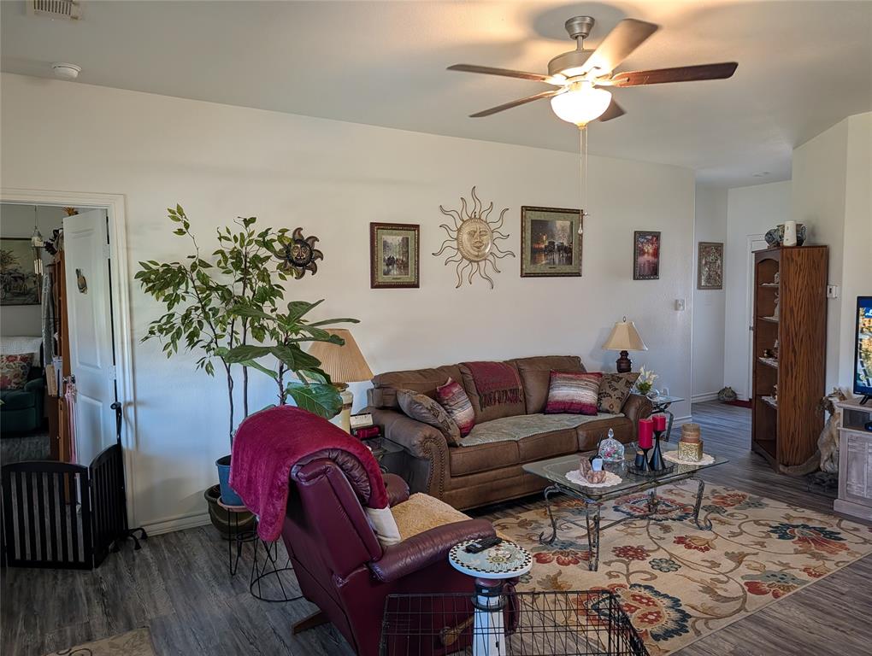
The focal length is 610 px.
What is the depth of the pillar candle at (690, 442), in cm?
375.1
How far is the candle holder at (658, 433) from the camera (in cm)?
360.3
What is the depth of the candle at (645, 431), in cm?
358.7
